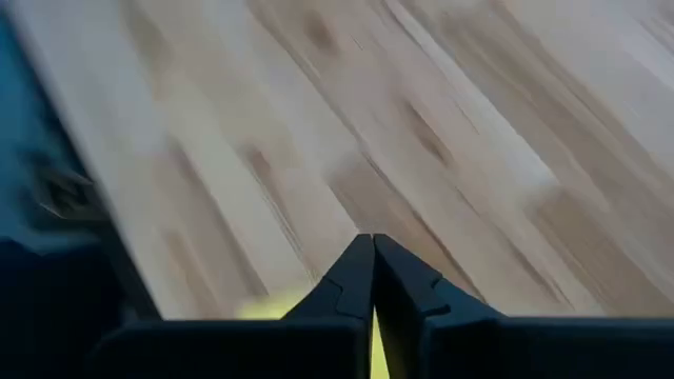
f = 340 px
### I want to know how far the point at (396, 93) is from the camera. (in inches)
10.4 in

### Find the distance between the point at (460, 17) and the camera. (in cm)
25.9 cm

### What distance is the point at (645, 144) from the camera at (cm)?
21.5 cm

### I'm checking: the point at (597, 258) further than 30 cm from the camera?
nope

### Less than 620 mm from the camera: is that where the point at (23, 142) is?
yep

